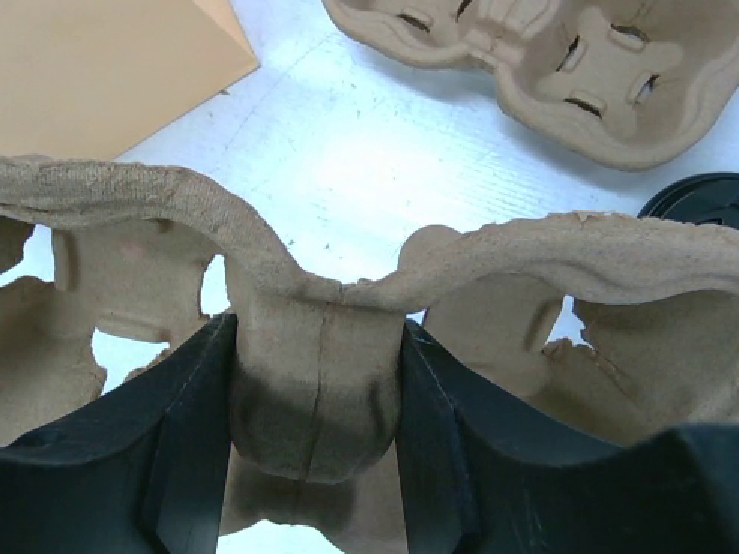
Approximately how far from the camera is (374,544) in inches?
5.62

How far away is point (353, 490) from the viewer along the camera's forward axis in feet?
0.46

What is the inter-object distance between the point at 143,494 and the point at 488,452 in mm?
39

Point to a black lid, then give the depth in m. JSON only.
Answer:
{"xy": [733, 206], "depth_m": 0.311}

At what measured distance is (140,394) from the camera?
90 mm

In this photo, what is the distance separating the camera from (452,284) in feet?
0.38

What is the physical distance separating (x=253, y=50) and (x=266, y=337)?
0.31m

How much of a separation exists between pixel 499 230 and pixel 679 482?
81 millimetres

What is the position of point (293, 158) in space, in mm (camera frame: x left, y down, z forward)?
(49, -76, 374)

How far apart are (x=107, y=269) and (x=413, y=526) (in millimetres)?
101

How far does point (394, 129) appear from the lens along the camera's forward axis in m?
0.36

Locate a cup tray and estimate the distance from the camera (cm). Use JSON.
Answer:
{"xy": [313, 394], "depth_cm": 11.8}

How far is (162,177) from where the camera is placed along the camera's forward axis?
0.10m

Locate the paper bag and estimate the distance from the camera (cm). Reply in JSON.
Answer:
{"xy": [12, 18], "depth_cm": 23.8}

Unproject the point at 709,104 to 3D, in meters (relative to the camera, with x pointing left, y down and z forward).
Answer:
(-0.154, -0.079, 0.276)

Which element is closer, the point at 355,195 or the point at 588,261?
the point at 588,261

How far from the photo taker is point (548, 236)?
0.367 ft

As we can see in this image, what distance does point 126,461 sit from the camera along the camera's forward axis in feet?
0.20

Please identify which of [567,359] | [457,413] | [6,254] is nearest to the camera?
[457,413]

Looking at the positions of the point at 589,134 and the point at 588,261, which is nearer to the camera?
the point at 588,261
